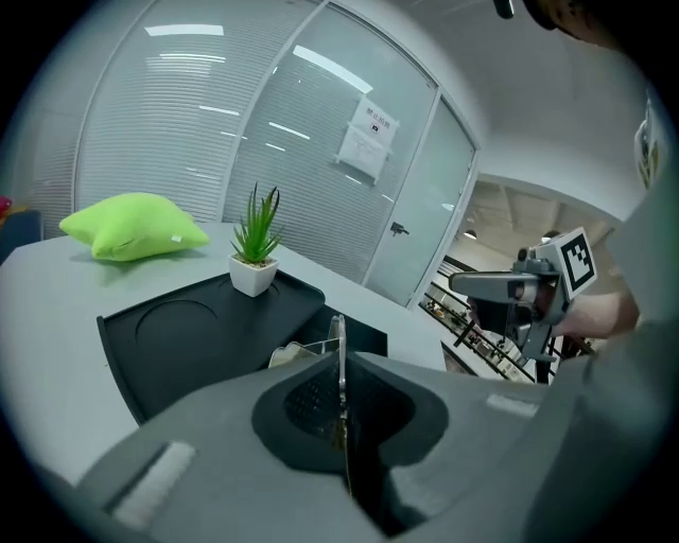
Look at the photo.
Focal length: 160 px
Now find how far the black container at column 202, row 333 is from the spot at column 301, row 188. Answer in mm. Return JSON.
=> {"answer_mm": 867}
How big is the depth gap between the spot at column 301, row 188 and the black container at column 202, row 333? Answer in mm. Return JSON.
=> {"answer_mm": 687}
For this image, determine the depth of the spot at column 282, row 133. Answer in mm. Return JSON.
=> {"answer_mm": 624}
How far is the spot at column 415, row 200 from where the picture was taken? Answer in mm. Return JSON.
=> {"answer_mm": 1193}
The spot at column 432, row 181: less than 2000 millimetres from camera? Return JSON.
=> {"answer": true}
From where the camera stands, is the spot at column 225, row 329 or the spot at column 419, row 237 closer? Return JSON.
=> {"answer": "spot at column 225, row 329"}
How far is the spot at column 225, row 329 to the spot at column 432, row 181? Answer in mm. Return JSON.
=> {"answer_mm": 1627}
